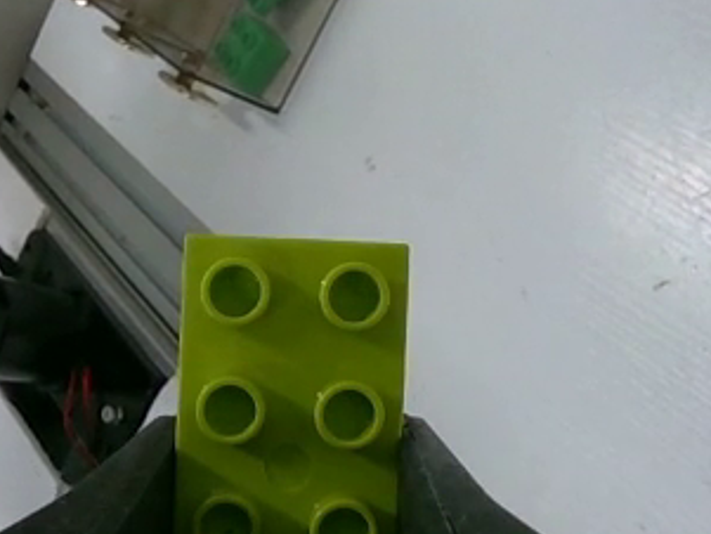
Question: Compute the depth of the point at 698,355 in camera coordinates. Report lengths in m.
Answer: Around 0.330 m.

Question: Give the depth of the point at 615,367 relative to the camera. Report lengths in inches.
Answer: Its depth is about 13.8 in.

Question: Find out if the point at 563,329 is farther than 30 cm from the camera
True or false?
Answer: true

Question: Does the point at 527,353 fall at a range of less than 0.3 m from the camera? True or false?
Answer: false

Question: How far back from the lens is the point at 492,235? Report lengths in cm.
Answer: About 40.1 cm from the camera.

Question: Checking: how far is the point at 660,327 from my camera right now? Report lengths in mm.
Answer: About 342 mm from the camera.

